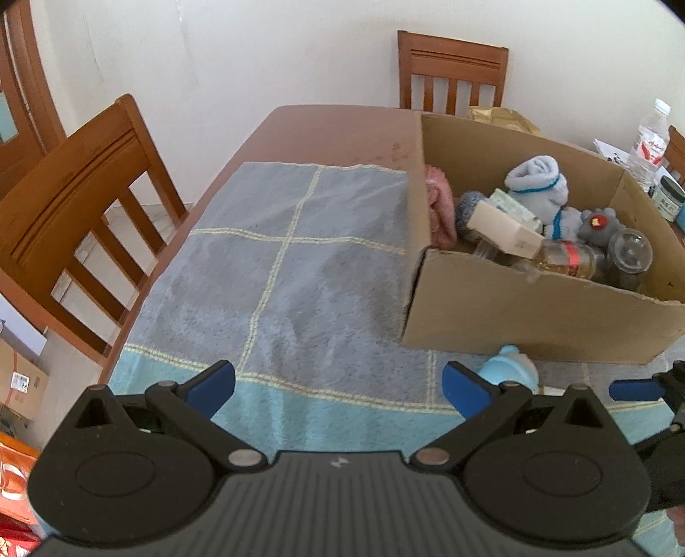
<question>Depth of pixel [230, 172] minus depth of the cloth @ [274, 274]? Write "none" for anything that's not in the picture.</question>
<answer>roughly 0.125 metres</answer>
